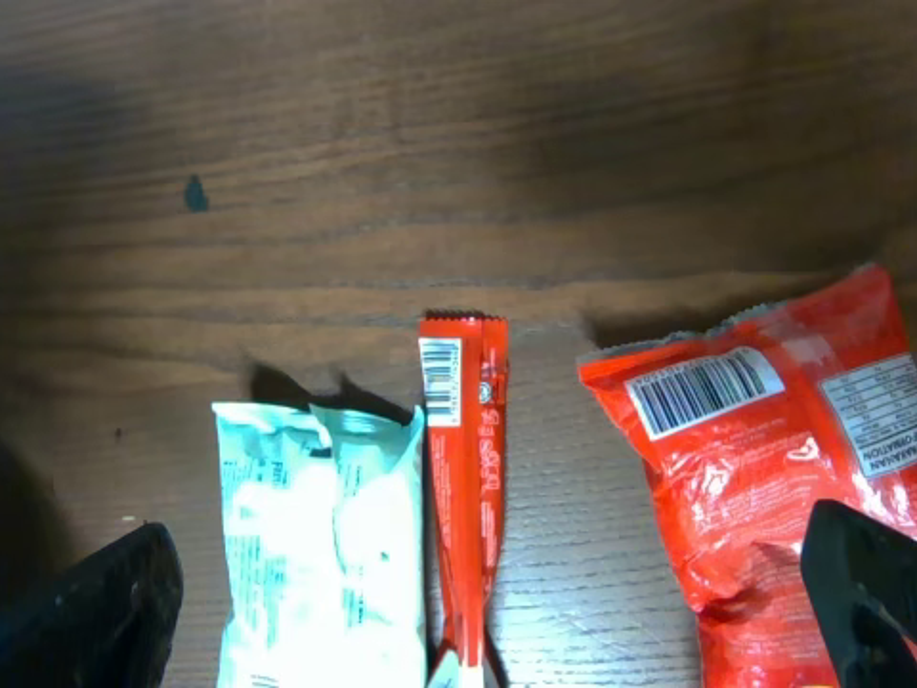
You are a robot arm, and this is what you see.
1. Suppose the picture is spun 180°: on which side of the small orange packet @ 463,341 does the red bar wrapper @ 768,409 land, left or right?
left
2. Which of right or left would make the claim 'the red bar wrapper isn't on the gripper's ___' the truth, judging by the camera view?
left
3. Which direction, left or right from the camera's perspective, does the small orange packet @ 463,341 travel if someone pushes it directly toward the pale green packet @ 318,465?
left
